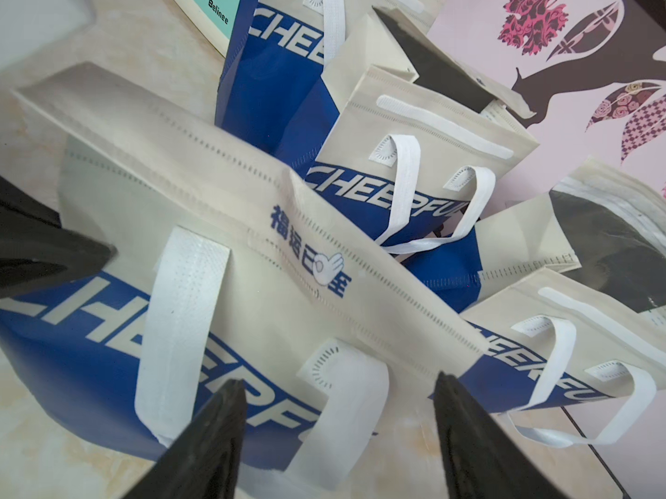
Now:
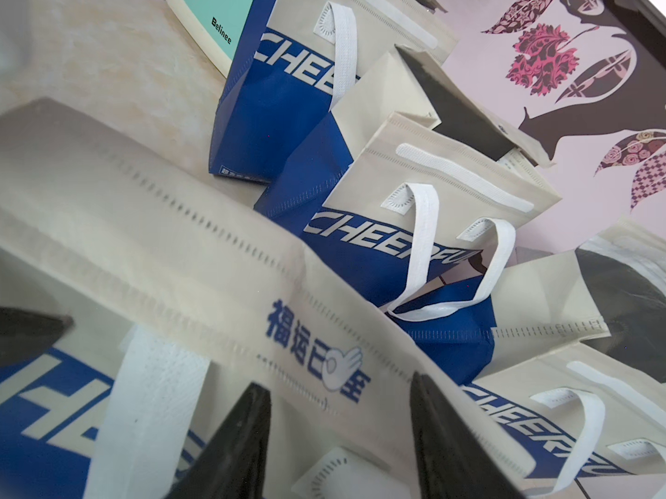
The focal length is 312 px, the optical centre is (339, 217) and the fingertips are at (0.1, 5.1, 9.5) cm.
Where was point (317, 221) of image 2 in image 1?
[312, 176]
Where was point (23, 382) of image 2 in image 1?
[83, 298]
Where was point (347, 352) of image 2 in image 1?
[330, 257]
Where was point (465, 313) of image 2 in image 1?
[456, 261]
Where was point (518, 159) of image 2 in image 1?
[498, 110]
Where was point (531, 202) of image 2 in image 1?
[510, 149]
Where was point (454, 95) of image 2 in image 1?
[429, 50]
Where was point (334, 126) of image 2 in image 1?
[324, 89]
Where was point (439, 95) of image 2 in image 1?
[419, 53]
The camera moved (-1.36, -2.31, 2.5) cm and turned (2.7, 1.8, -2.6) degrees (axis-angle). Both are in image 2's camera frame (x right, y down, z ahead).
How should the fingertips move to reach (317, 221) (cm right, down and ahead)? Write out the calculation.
Same point in image 1: (312, 176)
Lens distortion: small, but non-square pixels can throw off triangulation
Depth by eye ≈ 24.0 cm
Right of the camera = (x − centre x) × depth ÷ focal length = (317 − 339) × 24.0 ÷ 312 = -1.7 cm
Down from the camera = (y − centre y) × depth ÷ focal length = (221 − 217) × 24.0 ÷ 312 = 0.3 cm
Offset = (right, down, depth) − fingertips = (-1.7, 0.3, 24.0) − (0.1, 5.1, 9.5) = (-1.8, -4.8, 14.5) cm
Is that point where the fingertips would close? no
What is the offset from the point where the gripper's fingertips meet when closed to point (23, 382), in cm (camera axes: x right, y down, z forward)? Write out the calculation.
Same point in image 1: (83, 298)
Lens distortion: small
Corrected for the turn = (83, 298) rotated by (-2.7, -1.8, 2.6) degrees = (59, 304)
Shift in y = 304 − 382 = -78 px
Pixels from centre = 304 − 217 = 87 px
Depth = (focal length × move down − pixels from centre × move ahead) ÷ shift = (312 × (-2.31) − 87 × 2.5) ÷ (-78) = (-720.72 − 217.5) ÷ (-78) = -938.22 ÷ (-78) = 12.0 cm
Right of the camera ≈ -12.2 cm
Down from the camera ≈ 5.9 cm
Offset = (right, down, depth) − fingertips = (-12.2, 5.9, 12.0) − (0.1, 5.1, 9.5) = (-12.3, 0.8, 2.5) cm
Is that point where the fingertips would close? no
